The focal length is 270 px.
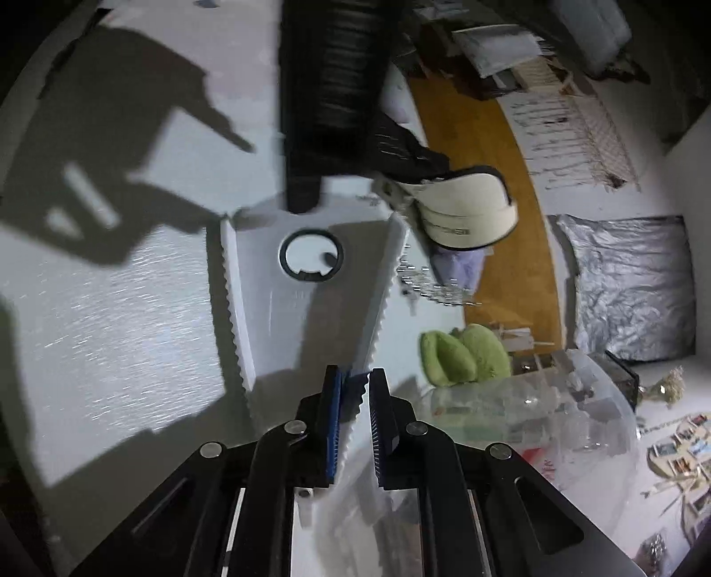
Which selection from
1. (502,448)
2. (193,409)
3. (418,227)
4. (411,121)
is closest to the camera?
(502,448)

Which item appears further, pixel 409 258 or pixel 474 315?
pixel 474 315

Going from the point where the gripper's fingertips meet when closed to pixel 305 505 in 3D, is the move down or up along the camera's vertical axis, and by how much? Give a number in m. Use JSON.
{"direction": "down", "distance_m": 0.084}

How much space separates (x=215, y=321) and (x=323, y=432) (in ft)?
0.228

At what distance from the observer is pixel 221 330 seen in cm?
11.2

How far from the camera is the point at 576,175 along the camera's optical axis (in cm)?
83.1

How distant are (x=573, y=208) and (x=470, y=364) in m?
1.059

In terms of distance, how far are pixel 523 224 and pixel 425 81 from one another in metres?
0.957

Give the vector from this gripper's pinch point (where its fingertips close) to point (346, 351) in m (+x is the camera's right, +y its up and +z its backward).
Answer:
(-0.006, 0.014, -0.001)

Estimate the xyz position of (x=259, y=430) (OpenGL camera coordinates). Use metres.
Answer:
(-0.048, -0.063, -0.120)

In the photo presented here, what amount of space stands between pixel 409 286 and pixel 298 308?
0.203 metres

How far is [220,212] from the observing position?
11.7 cm

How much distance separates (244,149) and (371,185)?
157mm

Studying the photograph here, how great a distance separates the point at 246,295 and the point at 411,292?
22.5 centimetres

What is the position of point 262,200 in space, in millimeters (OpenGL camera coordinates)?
(-53, 59, -141)

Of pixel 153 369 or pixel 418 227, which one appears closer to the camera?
pixel 153 369

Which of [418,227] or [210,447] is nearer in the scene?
[210,447]

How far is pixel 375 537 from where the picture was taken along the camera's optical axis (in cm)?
18.0

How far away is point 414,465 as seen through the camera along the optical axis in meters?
0.068

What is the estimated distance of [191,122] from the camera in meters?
0.099

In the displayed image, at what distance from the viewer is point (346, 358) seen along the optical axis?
0.130 metres

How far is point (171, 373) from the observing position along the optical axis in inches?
3.42

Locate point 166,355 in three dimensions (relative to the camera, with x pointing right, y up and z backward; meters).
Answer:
(-0.074, -0.020, -0.087)

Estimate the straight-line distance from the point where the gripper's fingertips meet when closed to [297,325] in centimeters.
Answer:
4.1

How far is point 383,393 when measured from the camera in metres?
0.098

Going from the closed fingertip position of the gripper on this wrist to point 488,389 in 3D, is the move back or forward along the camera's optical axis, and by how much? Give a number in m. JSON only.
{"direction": "forward", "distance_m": 0.146}

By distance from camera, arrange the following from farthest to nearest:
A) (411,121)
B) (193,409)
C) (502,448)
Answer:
(411,121) > (193,409) > (502,448)
